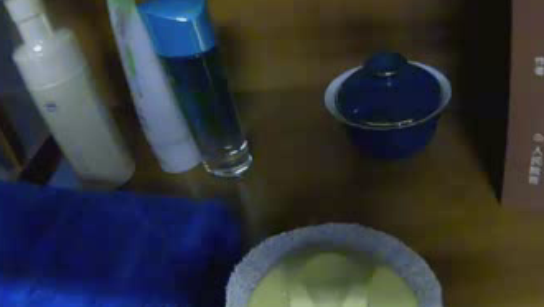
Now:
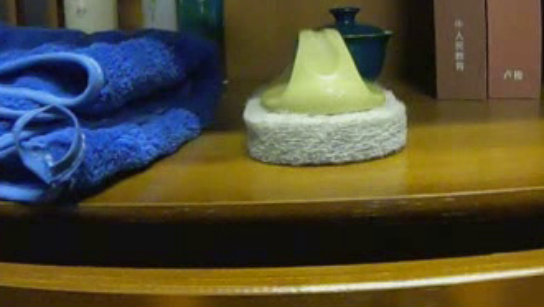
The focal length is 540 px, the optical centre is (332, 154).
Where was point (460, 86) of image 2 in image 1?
[531, 198]
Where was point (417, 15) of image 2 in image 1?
[482, 13]
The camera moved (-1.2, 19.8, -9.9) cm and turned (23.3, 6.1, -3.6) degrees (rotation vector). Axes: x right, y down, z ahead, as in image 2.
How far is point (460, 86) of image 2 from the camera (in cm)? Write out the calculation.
Match in image 1: (531, 198)
Lens distortion: too large to triangulate
Depth ≈ 35.5 cm
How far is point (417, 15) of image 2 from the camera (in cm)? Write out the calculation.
Match in image 1: (482, 13)
Lens distortion: too large to triangulate
Depth ≈ 49.5 cm
